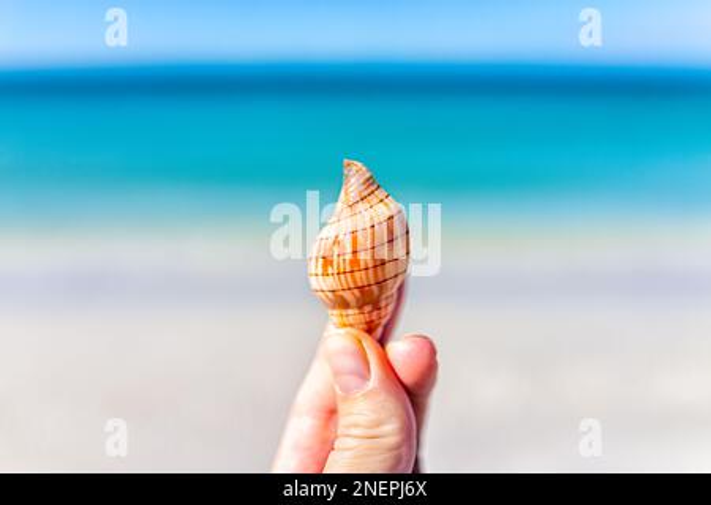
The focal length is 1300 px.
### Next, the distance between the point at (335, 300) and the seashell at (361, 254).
1.9 centimetres

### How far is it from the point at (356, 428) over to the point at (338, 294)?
4.0 centimetres

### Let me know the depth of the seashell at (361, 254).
38.2 centimetres

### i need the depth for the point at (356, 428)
38.1 centimetres

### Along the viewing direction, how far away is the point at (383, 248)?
38.4 centimetres

